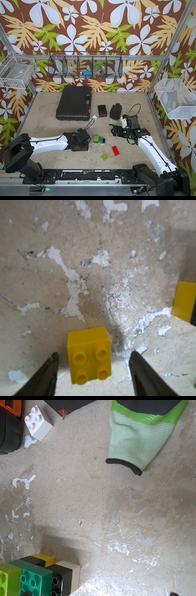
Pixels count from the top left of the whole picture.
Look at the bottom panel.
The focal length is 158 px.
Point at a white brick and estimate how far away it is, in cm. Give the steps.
Location: (38, 421)
Opposite edges: (30, 433), (45, 413)
Size in pixels = sqrt((45 - 30)**2 + (433 - 413)**2) = 25 px
Real size ~ 3.7 cm
Distance = focal length * real size / size in pixels = 158 * 3.7 / 25 = 23.4 cm
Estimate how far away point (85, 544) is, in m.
0.22
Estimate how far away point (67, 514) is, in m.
0.24
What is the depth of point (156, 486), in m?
0.18
